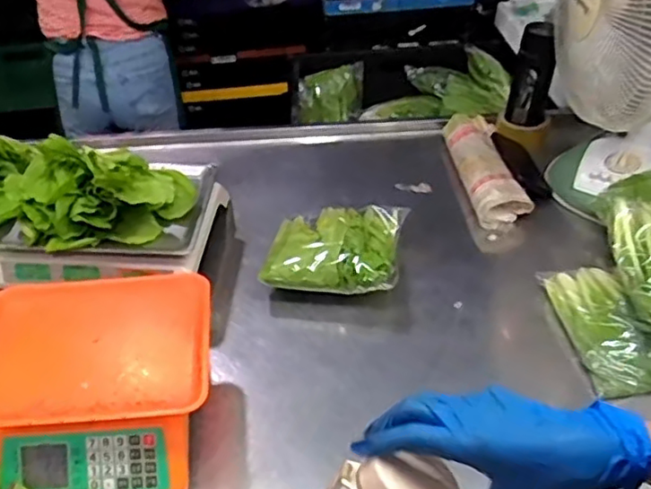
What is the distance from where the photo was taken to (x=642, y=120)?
981mm

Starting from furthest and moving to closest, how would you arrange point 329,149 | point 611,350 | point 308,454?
1. point 329,149
2. point 611,350
3. point 308,454

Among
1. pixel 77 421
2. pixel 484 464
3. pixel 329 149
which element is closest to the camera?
pixel 484 464

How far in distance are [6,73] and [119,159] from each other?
117.0 centimetres

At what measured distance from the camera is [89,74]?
156.1cm

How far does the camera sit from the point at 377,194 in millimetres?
1174

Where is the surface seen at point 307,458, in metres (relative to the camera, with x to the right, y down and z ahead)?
(-0.025, 0.265, 0.739)

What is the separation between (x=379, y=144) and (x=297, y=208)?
0.831 ft

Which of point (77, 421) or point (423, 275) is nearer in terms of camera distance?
point (77, 421)

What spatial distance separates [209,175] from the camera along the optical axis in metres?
1.041

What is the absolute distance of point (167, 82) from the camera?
1608mm

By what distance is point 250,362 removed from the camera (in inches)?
33.57

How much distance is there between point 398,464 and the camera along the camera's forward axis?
0.420 meters

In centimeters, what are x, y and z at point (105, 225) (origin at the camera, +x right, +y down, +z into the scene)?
(-33.2, -2.8, 88.5)

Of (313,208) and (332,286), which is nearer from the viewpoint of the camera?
(332,286)

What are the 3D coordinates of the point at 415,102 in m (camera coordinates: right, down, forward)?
(0.202, -0.330, 1.526)

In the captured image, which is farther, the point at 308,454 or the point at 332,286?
the point at 332,286

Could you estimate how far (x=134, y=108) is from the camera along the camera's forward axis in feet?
5.205

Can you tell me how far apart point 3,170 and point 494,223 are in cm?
92.1

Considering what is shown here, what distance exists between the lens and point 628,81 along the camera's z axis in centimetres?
96.8

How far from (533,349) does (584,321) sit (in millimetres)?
74

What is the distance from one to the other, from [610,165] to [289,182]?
55.4 centimetres

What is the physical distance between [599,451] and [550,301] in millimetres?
536
